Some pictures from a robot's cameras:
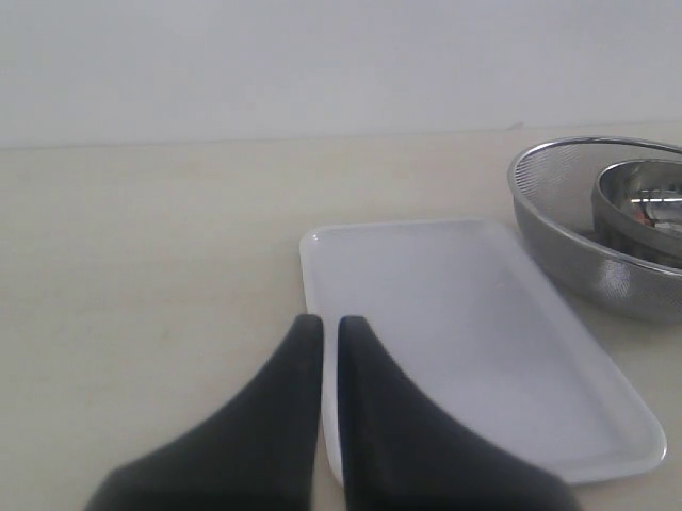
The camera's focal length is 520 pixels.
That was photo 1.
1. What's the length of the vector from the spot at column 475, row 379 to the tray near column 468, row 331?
1.7 in
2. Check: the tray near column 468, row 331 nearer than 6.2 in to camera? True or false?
false
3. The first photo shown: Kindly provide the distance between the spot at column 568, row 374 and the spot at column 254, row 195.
13.3 in
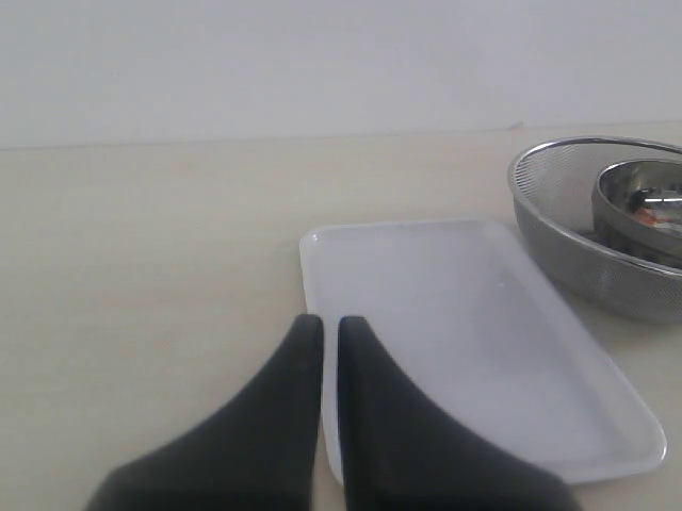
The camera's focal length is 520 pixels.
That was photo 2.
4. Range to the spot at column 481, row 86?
26.2 in
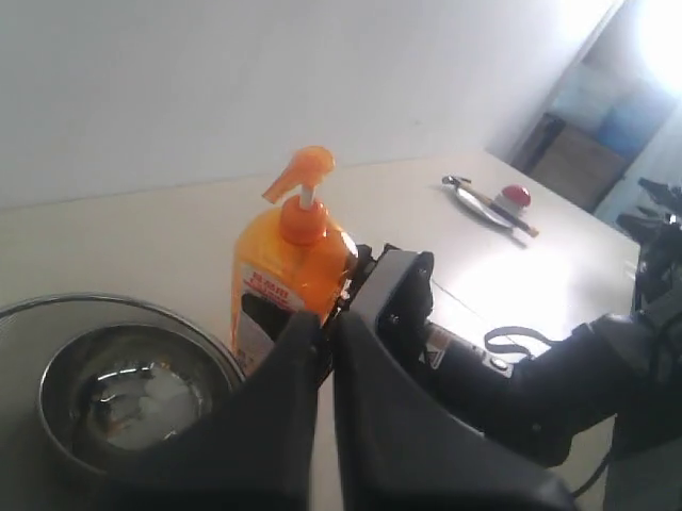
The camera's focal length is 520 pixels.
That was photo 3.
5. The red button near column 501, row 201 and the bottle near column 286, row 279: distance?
46.0 in
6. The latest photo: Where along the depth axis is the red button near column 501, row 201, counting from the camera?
57.2 in
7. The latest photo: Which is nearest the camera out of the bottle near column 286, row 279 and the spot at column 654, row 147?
the bottle near column 286, row 279
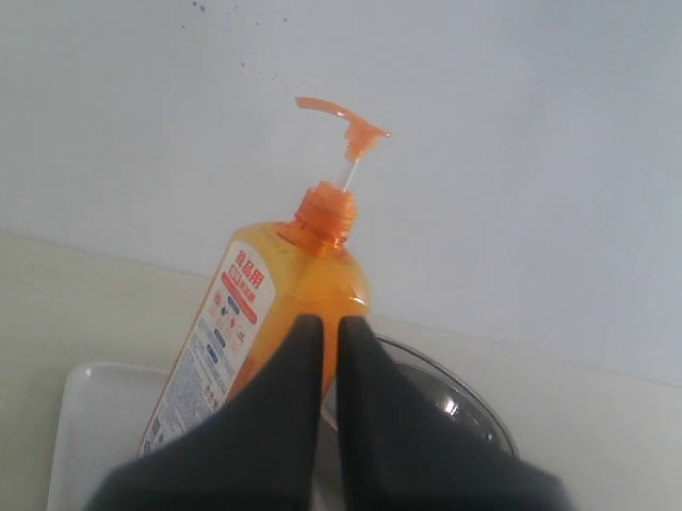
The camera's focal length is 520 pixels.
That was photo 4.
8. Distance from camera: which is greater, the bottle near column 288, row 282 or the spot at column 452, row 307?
the spot at column 452, row 307
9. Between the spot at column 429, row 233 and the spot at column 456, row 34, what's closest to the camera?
the spot at column 456, row 34
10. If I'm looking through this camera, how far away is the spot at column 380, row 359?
3.7 in
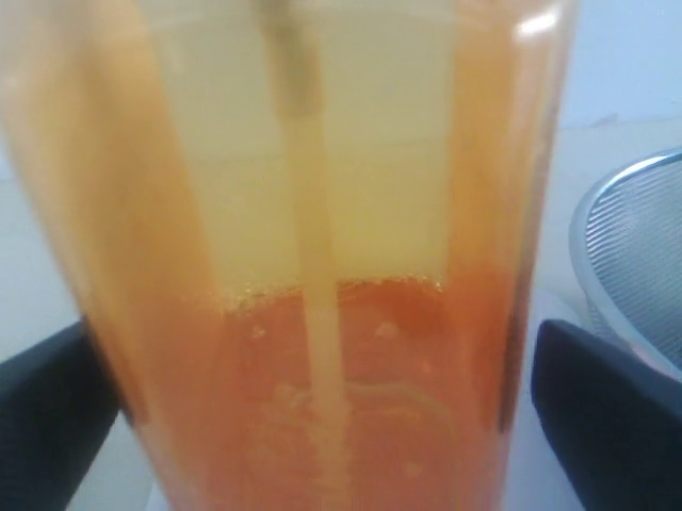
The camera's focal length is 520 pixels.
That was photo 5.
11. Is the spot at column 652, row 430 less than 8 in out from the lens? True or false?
true
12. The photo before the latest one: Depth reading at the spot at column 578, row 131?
30.4 in
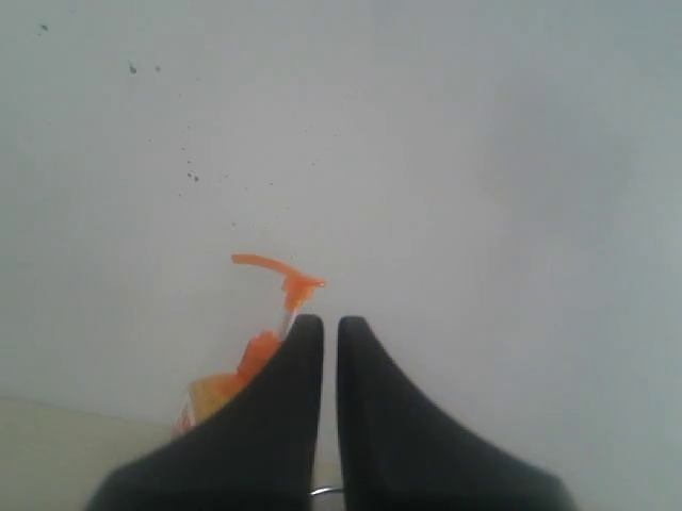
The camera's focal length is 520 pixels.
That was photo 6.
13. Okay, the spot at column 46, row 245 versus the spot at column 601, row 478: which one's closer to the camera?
the spot at column 46, row 245
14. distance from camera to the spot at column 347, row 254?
27.5 in
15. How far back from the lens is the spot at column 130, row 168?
23.6 in
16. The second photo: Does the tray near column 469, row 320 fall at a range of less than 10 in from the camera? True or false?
false
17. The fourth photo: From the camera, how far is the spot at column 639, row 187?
34.0 in
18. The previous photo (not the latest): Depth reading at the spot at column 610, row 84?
17.8 in
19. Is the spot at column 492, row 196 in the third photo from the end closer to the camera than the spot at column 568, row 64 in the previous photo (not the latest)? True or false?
false
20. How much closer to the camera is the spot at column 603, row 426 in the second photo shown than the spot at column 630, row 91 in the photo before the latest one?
5.7 in
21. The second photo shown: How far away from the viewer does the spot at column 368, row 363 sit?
3.7 in
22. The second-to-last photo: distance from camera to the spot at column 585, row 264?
8.0 in
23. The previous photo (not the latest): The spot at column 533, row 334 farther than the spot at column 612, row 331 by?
4.0 in
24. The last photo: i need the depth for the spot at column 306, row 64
24.6 in
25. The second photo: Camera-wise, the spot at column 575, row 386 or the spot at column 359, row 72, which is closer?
the spot at column 575, row 386
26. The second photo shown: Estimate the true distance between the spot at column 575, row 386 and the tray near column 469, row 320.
3.2 in
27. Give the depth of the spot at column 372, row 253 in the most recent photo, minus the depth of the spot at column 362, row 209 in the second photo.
7.3 in
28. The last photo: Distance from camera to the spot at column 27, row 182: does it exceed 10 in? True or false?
true
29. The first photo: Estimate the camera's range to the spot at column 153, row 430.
12.1 in
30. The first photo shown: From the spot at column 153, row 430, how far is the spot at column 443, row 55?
20.5 in
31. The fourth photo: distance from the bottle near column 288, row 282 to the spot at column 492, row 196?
21.9 in
